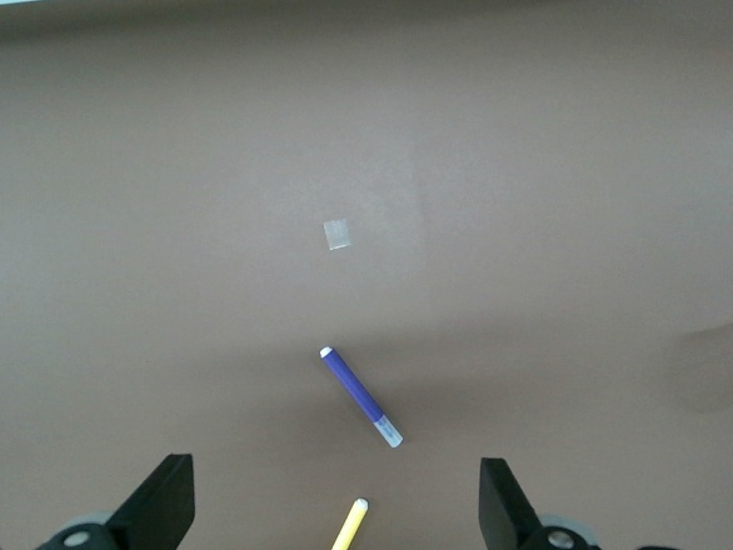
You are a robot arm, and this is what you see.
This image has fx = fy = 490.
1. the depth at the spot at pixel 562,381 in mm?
527 mm
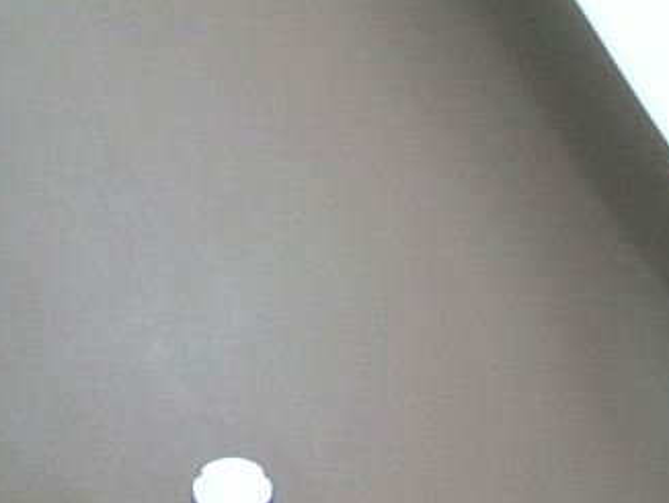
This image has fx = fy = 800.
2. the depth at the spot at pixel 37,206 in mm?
381 mm
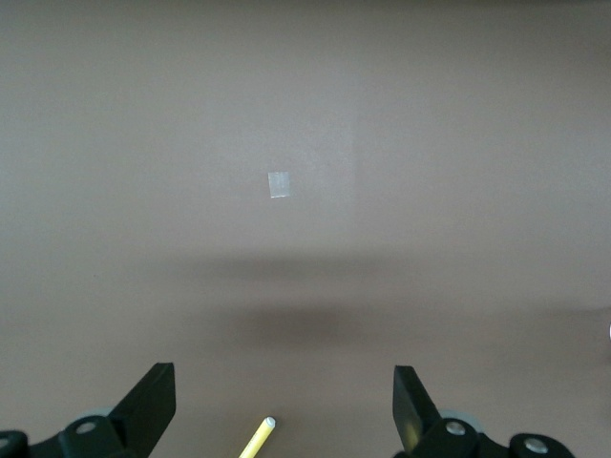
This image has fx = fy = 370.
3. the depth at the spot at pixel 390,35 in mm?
432 mm
